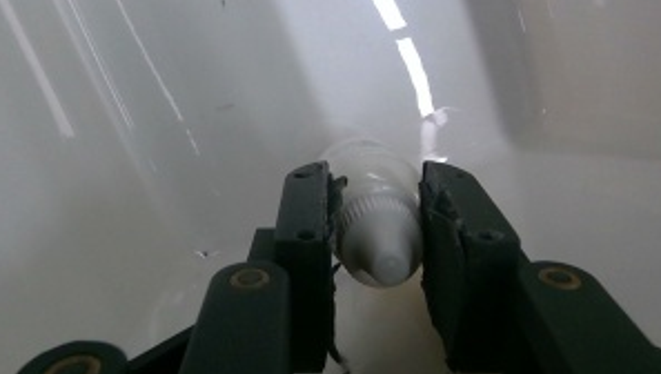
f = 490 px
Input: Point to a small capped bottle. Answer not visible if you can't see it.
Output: [377, 230]
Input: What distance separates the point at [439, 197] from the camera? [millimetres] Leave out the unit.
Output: 97
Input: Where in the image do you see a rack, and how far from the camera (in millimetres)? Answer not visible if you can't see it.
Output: not visible
